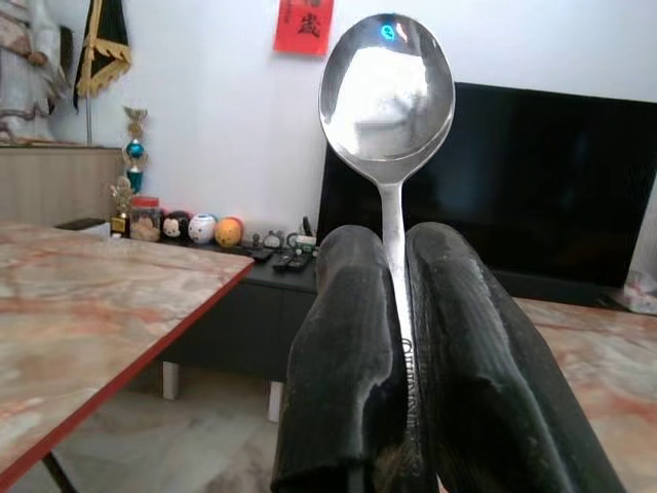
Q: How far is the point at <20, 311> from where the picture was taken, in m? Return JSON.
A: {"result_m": 0.553}
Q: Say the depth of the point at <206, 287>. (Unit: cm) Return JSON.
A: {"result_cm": 72.9}
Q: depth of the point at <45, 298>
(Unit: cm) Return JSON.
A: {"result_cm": 60.0}
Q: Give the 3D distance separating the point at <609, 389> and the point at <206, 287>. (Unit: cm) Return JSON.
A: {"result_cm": 61.1}
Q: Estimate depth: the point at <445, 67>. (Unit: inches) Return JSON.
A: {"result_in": 4.7}
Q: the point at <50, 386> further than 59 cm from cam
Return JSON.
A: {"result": false}
